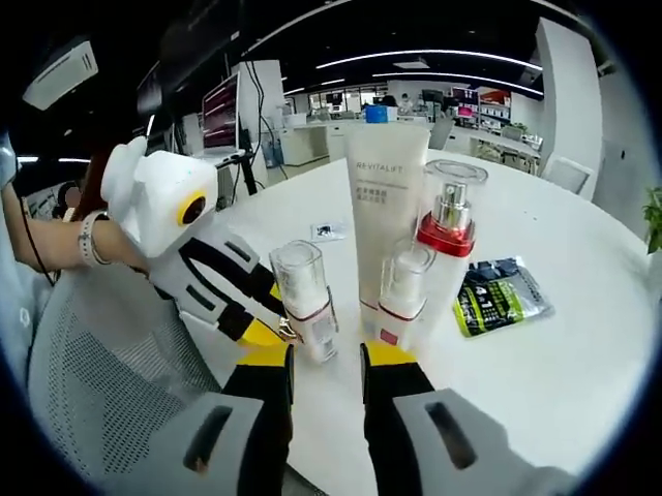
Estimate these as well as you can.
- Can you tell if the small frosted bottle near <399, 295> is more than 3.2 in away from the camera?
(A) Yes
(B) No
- A
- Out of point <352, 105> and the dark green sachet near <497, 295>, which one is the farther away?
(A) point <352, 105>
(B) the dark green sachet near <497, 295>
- A
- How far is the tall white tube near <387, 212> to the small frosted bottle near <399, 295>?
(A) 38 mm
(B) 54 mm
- B
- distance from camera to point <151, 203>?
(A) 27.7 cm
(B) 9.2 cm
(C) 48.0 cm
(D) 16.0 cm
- B
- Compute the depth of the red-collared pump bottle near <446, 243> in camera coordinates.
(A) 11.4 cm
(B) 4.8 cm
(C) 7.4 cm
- A
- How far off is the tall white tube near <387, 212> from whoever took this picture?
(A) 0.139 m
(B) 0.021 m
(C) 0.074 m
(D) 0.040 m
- A
